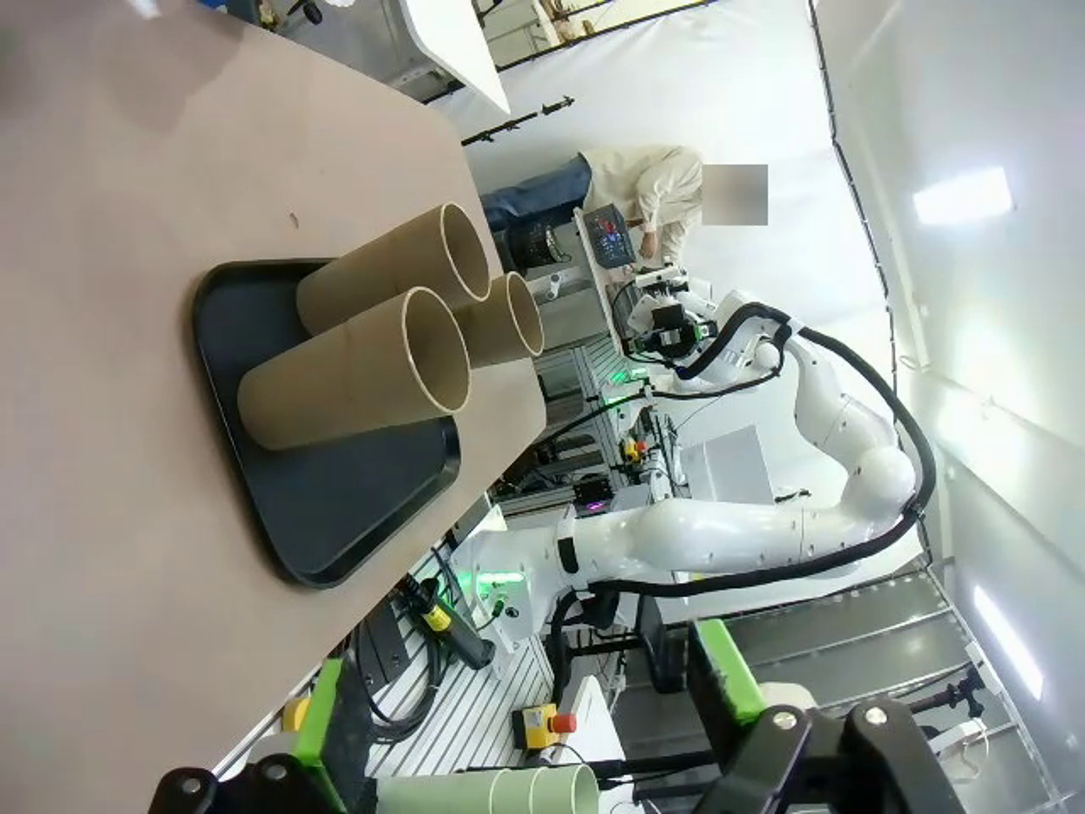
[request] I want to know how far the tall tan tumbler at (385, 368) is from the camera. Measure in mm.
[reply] 359 mm from the camera.
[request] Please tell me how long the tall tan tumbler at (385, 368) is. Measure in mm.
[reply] I'd put the tall tan tumbler at (385, 368) at 167 mm.
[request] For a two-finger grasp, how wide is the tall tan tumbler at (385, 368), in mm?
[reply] About 71 mm across.
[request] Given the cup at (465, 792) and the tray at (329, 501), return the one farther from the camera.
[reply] Probably the cup.
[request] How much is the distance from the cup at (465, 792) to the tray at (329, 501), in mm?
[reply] Somewhere around 359 mm.
